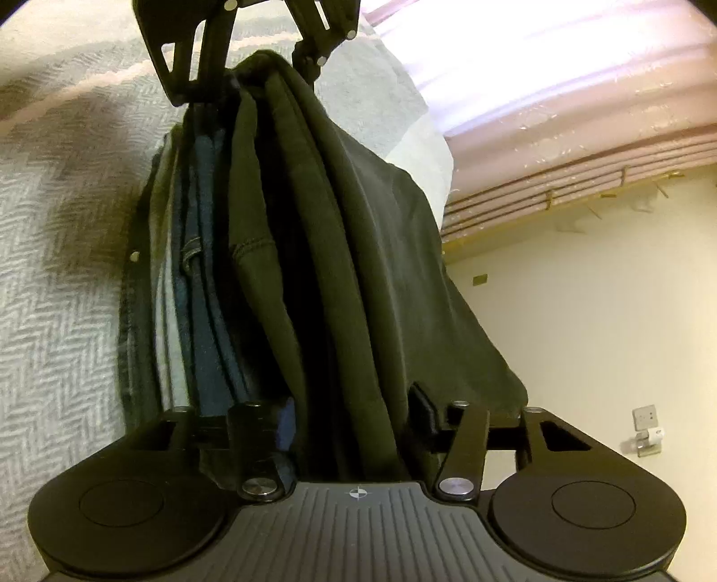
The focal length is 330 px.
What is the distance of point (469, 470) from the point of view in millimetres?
62

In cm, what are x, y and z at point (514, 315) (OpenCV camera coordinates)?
(93.3, 3.0, 172.3)

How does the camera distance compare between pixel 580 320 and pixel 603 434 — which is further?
pixel 580 320

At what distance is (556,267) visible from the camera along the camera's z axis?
1697 millimetres

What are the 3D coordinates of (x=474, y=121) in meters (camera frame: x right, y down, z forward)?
(0.691, -1.033, 1.538)

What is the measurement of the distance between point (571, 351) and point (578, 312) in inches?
9.35

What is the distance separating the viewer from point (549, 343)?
1461 mm

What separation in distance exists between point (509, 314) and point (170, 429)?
6.342 ft

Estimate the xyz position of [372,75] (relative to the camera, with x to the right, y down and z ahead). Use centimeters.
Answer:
(5.1, -49.1, 57.8)

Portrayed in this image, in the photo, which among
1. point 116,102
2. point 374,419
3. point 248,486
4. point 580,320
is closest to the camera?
point 248,486

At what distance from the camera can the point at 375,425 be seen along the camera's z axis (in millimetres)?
99

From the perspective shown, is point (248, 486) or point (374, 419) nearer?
point (248, 486)

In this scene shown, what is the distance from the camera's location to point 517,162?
5.214 ft

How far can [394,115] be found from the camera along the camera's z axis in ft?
1.938

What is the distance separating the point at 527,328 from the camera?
1617mm

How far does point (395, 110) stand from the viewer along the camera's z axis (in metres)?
0.608

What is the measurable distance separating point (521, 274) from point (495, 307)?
0.281 m

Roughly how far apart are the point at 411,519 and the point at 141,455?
5.9 centimetres

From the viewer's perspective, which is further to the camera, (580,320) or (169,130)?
(580,320)

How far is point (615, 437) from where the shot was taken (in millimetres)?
912

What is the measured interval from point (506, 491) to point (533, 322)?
1829 mm

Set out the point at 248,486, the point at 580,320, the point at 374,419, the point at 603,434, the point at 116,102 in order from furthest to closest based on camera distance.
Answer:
the point at 580,320 > the point at 603,434 > the point at 116,102 > the point at 374,419 > the point at 248,486

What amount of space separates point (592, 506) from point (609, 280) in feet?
6.241
